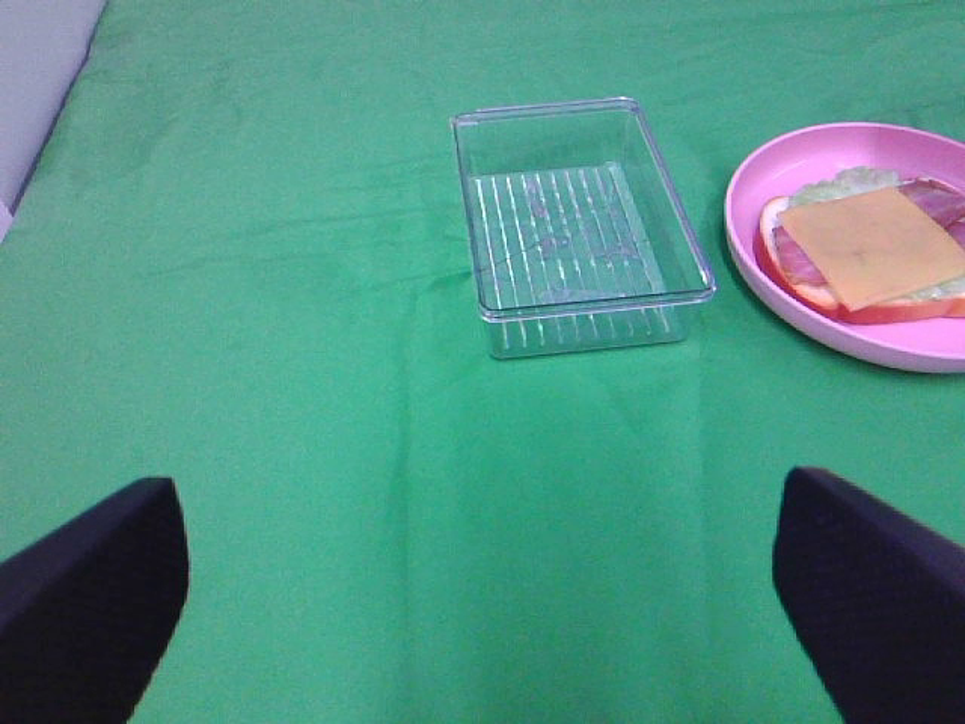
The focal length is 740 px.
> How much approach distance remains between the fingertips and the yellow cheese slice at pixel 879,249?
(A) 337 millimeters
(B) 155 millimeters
A
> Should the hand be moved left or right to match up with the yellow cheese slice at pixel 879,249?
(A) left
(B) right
B
